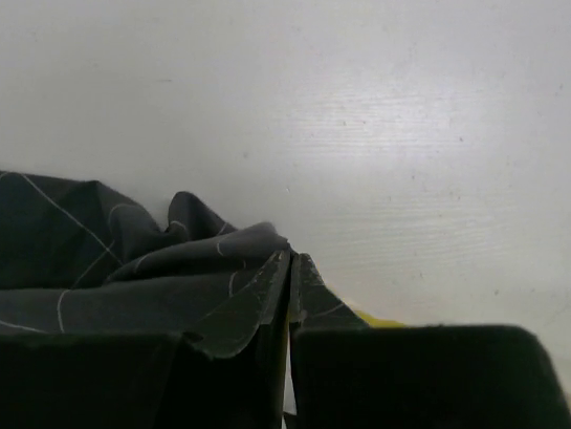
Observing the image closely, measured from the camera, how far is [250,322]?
8.4 centimetres

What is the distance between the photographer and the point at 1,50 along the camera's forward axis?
0.308m

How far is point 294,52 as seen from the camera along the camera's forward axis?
1.032 feet

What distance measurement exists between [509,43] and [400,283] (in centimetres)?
21.4

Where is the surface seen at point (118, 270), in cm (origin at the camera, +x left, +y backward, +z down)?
(12.1, -30.4, 4.0)

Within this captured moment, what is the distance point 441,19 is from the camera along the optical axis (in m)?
0.318

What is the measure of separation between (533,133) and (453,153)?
72 millimetres

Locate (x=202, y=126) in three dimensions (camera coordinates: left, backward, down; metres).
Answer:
(0.063, -0.316, -0.067)

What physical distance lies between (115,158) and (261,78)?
0.415 feet

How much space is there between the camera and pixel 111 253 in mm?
316

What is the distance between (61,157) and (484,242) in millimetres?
340

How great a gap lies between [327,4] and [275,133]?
107mm

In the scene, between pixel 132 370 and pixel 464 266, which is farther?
pixel 464 266

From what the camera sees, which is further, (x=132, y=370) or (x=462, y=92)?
(x=462, y=92)

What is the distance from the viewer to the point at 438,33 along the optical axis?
318 mm

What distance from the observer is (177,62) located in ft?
1.024

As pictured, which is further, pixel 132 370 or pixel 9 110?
pixel 9 110

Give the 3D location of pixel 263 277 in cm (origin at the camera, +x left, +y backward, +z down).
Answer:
(0.6, -11.5, 1.8)

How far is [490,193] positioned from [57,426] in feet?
1.157

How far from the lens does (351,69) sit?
1.040 ft

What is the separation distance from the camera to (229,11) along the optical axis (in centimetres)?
31.1
